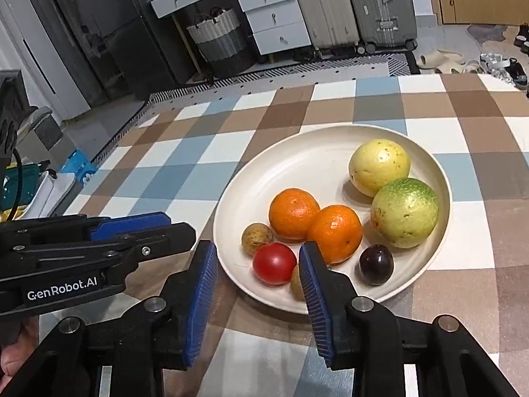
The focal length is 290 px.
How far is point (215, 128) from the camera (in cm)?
43.6
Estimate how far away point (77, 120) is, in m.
2.865
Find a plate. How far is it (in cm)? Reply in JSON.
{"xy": [311, 160], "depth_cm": 29.1}
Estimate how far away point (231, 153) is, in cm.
37.0
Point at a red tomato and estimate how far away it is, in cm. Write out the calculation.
Pixel: (273, 266)
Edges: (265, 284), (282, 243)
Apparent size = √((282 - 265)² + (284 - 243)²) = 44 px
Actual size ≈ 3.1 cm
Depth = focal length · actual size / apparent size = 290 · 3.1 / 44 = 20.4 cm
